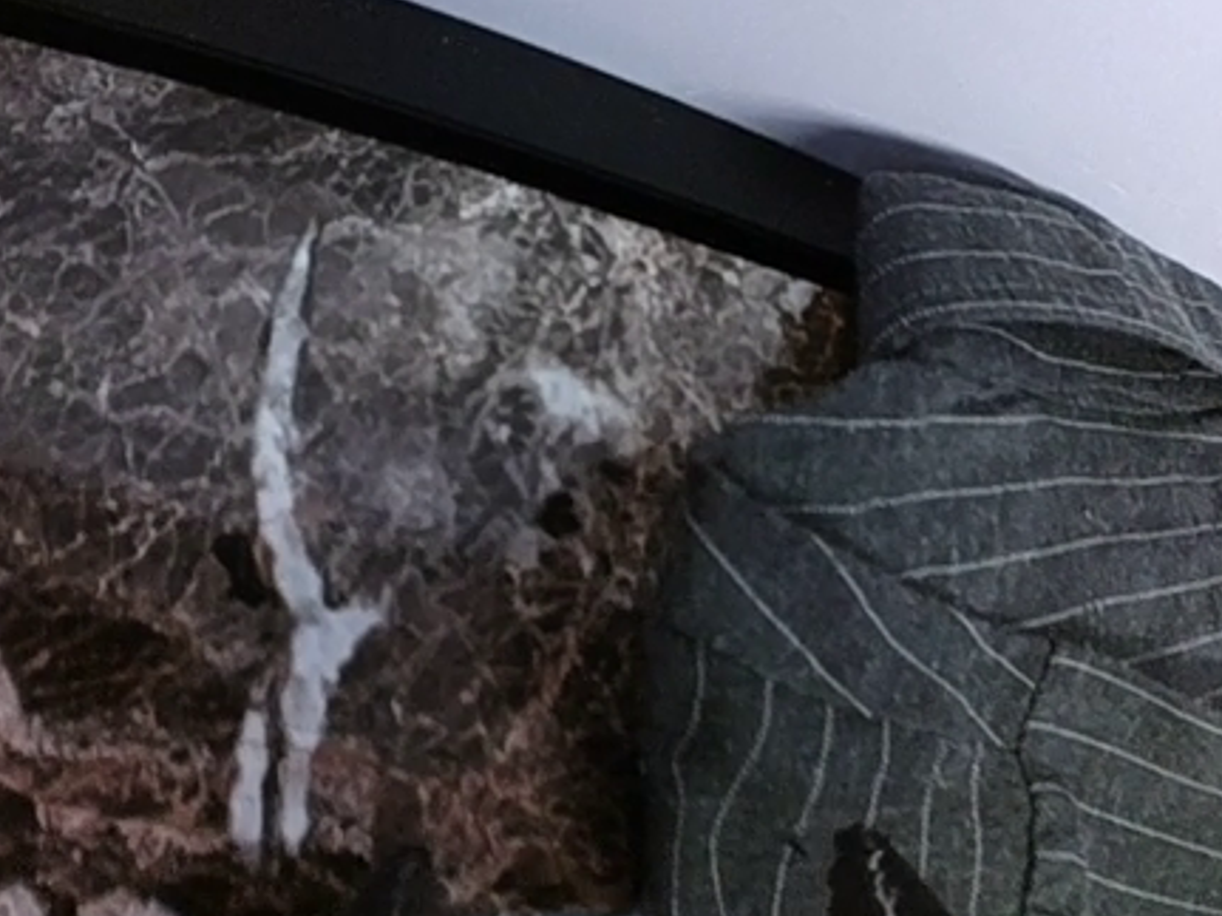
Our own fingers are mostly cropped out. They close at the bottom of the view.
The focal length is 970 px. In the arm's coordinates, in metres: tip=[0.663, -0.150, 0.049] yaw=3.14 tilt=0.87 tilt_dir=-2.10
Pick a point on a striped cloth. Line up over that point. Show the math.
Striped cloth: at (1022, 605)
Going straight down, the gripper lands at: (550, 851)
Gap right in the image ≈ 0.081 m
Gap up in the image ≈ 0.030 m
Image right, in the arm's axes = (cos(yaw), sin(yaw)) = (cos(3.14), sin(3.14)) = (-1.000, 0.002)
Image up, in the arm's axes = (-sin(yaw), cos(yaw)) = (-0.002, -1.000)
Move = gap right · image right + gap up · image up = 0.081 · (-1.000, 0.002) + 0.030 · (-0.002, -1.000) = (-0.081, -0.030) m
Goal = tip + move = (0.663, -0.150) + (-0.081, -0.030) = (0.582, -0.180) m
Distance to move = √((-0.081)² + (-0.030)²) = 0.086 m
Lined up before the move (within 0.02 m)? 0.086 ≥ 0.02, so no
